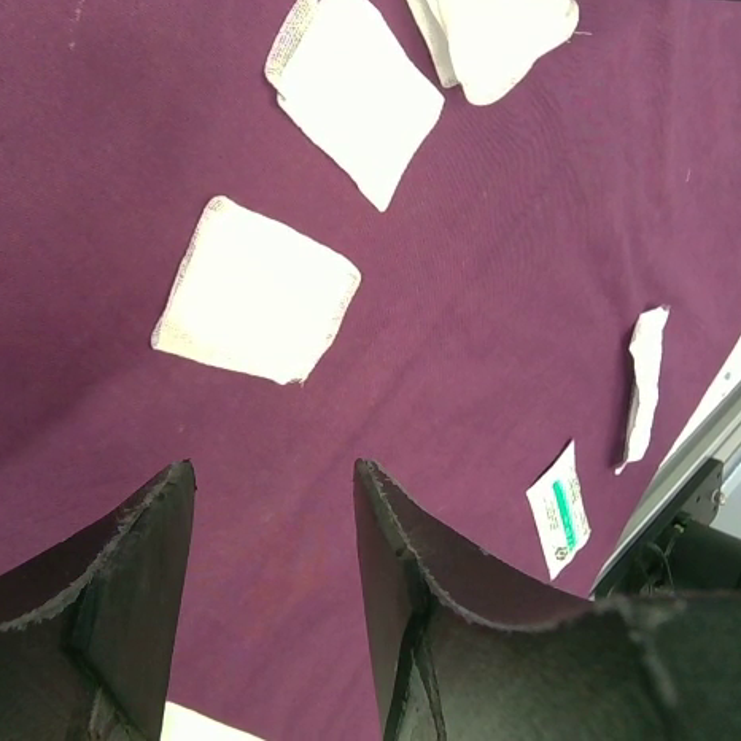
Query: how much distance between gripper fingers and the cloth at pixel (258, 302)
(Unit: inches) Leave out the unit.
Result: 3.0
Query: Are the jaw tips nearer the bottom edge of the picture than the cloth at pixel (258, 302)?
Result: yes
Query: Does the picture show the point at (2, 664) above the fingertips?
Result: no
